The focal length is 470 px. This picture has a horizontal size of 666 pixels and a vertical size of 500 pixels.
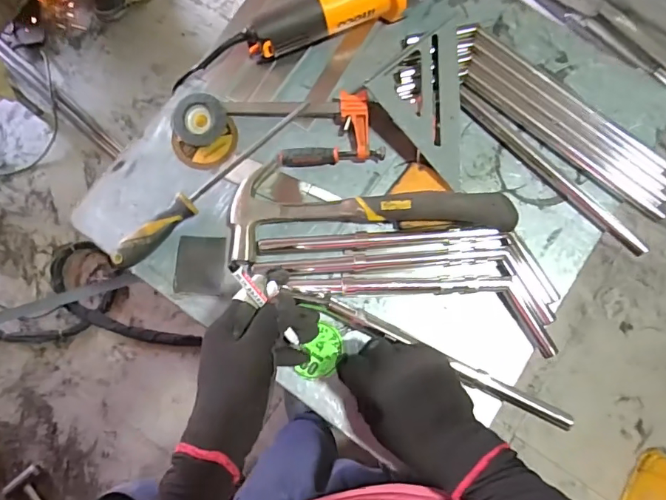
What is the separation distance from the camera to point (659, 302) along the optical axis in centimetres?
148.1

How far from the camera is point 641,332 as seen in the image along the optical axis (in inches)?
57.02

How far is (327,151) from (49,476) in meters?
1.381

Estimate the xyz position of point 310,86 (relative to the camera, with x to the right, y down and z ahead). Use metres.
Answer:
(-0.030, -0.219, 0.628)

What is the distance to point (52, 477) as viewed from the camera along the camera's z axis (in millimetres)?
1352

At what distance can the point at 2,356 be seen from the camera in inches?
55.94

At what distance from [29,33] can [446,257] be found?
5.846 feet

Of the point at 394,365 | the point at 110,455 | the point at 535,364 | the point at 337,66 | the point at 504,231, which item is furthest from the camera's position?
the point at 535,364

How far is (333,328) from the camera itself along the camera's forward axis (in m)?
0.555

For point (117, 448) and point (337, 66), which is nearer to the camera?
point (337, 66)

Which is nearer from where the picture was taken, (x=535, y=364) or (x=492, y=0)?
(x=492, y=0)

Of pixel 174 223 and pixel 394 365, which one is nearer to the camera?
pixel 394 365

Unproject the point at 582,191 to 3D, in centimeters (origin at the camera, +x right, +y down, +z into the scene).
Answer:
(31.7, -7.5, 59.7)

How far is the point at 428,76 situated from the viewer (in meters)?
0.582

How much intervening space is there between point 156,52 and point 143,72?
83mm

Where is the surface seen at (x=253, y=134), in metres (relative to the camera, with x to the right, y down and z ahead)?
(-0.101, -0.148, 0.601)

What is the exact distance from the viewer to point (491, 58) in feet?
2.025

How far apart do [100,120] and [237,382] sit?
150.1cm

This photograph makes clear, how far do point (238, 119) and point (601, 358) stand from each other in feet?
4.549

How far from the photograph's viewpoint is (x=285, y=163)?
0.584 metres

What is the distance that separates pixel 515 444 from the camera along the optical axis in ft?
4.615

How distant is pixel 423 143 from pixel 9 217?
1476 mm

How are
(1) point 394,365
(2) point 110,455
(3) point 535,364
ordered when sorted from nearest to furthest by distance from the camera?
(1) point 394,365
(2) point 110,455
(3) point 535,364
